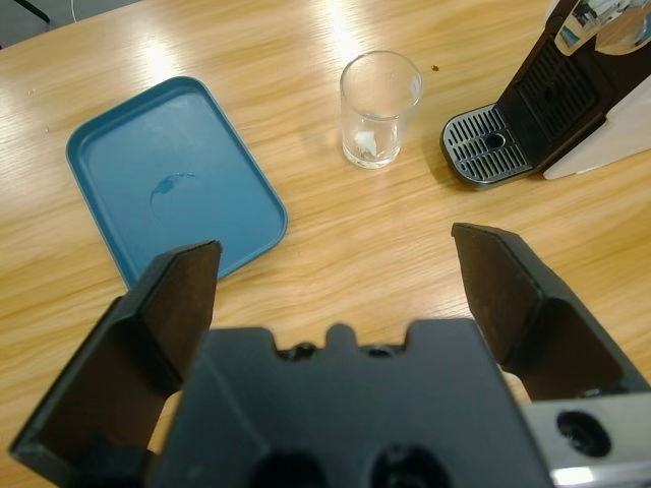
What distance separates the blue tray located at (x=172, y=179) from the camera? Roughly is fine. approximately 13 inches
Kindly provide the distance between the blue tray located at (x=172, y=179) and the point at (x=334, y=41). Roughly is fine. approximately 10 inches
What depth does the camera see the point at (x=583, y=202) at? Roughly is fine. approximately 13 inches
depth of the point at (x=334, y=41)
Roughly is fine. approximately 15 inches
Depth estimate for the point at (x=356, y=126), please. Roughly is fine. approximately 11 inches
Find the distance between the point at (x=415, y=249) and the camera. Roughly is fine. approximately 12 inches
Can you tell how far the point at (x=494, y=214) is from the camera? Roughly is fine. approximately 13 inches
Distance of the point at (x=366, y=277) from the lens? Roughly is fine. approximately 12 inches
